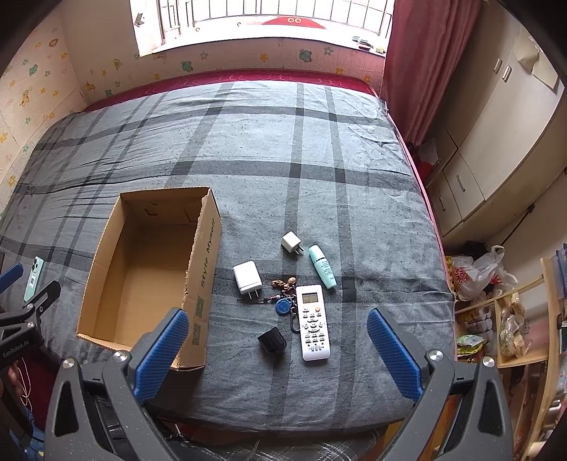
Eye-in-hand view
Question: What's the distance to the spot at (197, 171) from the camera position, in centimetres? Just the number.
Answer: 52.3

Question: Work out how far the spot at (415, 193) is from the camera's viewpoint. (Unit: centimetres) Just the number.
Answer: 50.4

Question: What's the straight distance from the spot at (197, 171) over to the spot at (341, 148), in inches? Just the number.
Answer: 16.3

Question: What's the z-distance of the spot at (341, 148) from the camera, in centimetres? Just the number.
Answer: 58.1

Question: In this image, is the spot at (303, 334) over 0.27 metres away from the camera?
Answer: yes

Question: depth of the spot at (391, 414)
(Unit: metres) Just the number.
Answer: 0.278

